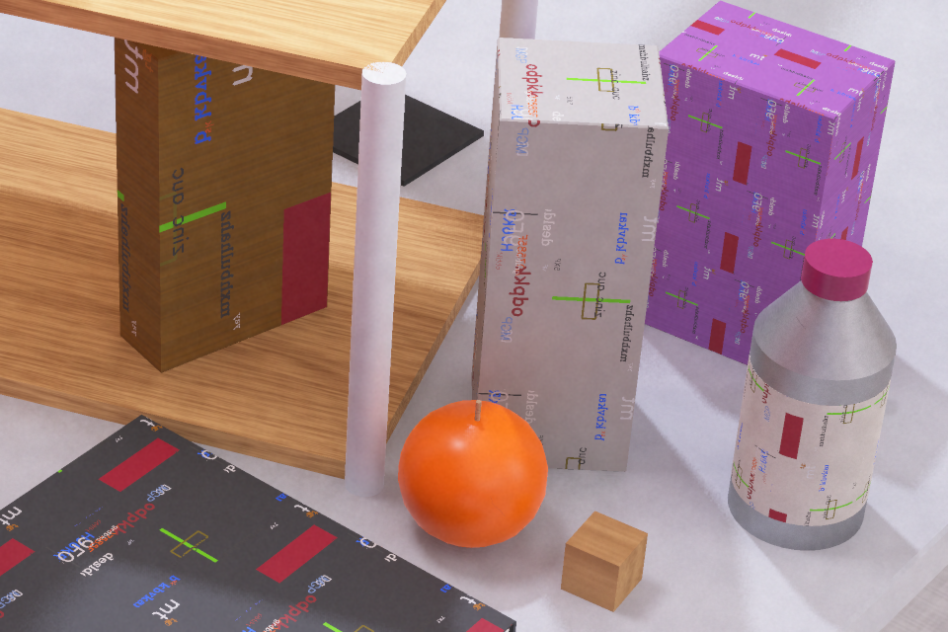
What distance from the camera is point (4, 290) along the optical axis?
1324mm

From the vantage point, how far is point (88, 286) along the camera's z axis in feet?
4.366

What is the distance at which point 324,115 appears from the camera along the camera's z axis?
49.51 inches

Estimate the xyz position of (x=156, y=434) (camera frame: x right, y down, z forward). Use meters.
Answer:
(-0.148, 0.056, 1.225)

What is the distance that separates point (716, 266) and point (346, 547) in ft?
0.852

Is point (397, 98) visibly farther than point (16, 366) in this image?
No

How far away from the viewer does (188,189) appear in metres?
1.225

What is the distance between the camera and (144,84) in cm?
119.0

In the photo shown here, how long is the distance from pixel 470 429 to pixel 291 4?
204 millimetres

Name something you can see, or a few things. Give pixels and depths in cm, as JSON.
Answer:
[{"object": "box", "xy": [217, 200], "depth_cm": 124.1}, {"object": "block", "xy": [603, 561], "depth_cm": 116.0}]

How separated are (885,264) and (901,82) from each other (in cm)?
19.7

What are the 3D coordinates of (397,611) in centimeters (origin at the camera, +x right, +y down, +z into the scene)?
(-3.3, 12.8, 113.7)

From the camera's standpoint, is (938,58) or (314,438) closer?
(314,438)

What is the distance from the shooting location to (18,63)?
1524 mm

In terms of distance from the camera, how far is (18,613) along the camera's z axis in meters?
1.121

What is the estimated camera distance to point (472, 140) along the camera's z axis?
148.3cm

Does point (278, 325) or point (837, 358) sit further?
point (278, 325)

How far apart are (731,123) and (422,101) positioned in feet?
0.988
